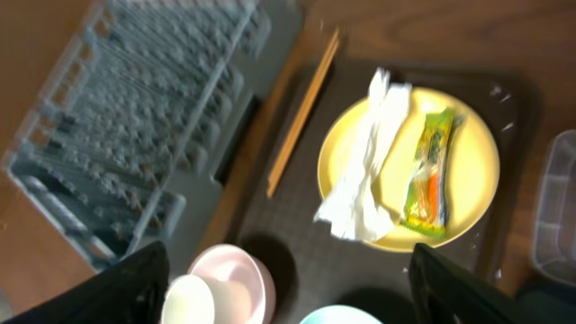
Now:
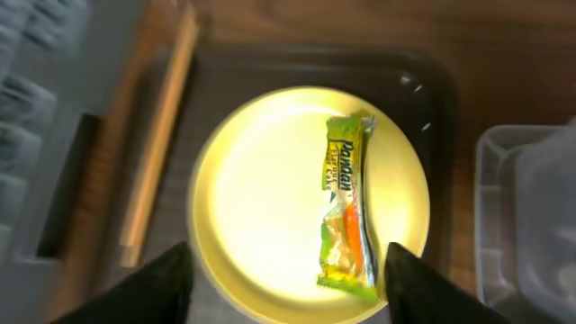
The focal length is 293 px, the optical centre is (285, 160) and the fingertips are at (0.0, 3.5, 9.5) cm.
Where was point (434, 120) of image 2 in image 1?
[516, 121]
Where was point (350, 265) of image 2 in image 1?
[427, 216]
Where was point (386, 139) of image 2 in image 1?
[471, 130]
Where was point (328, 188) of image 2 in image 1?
[419, 159]
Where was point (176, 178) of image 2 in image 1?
[307, 143]
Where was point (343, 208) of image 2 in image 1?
[428, 174]
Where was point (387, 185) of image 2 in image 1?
[466, 164]
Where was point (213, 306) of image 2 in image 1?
[318, 232]
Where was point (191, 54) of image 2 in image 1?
[331, 60]
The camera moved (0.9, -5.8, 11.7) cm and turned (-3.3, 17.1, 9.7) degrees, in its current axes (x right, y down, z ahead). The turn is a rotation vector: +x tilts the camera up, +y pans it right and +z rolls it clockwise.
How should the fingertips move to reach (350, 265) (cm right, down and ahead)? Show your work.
Same point in image 1: (427, 216)
Lens distortion: small
Corrected for the turn = (427, 216) rotated by (3.3, -17.1, -9.7) degrees = (335, 179)
Shift in y = 179 − 265 = -86 px
Pixels from centre = 179 − 160 = 19 px
Depth = (focal length × move down − pixels from centre × move ahead) ÷ shift = (293 × (-5.8) − 19 × 11.7) ÷ (-86) = (-1699.4 − 222.3) ÷ (-86) = -1921.7 ÷ (-86) = 22.3 cm
Right of the camera = (x − centre x) × depth ÷ focal length = (350 − 285) × 22.3 ÷ 293 = 4.9 cm
Down from the camera = (y − centre y) × depth ÷ focal length = (265 − 160) × 22.3 ÷ 293 = 8.0 cm
From the fingertips = (right, down, depth) − fingertips = (4.9, 8.0, 22.3) − (0.0, 3.5, 9.5) = (4.9, 4.5, 12.8) cm
Between the fingers? no
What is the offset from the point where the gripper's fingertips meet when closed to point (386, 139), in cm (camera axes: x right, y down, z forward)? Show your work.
Same point in image 1: (471, 130)
Lens distortion: small
Corrected for the turn = (471, 130) rotated by (3.3, -17.1, -9.7) degrees = (359, 97)
Shift in y = 97 − 139 = -42 px
Pixels from centre = 97 − 160 = -63 px
Depth = (focal length × move down − pixels from centre × move ahead) ÷ shift = (293 × (-5.8) − (-63) × 11.7) ÷ (-42) = (-1699.4 − (-737.1)) ÷ (-42) = -962.3 ÷ (-42) = 22.9 cm
Right of the camera = (x − centre x) × depth ÷ focal length = (386 − 285) × 22.9 ÷ 293 = 7.9 cm
Down from the camera = (y − centre y) × depth ÷ focal length = (139 − 160) × 22.9 ÷ 293 = -1.6 cm
From the fingertips = (right, down, depth) − fingertips = (7.9, -1.6, 22.9) − (0.0, 3.5, 9.5) = (7.9, -5.1, 13.4) cm
Between the fingers? no
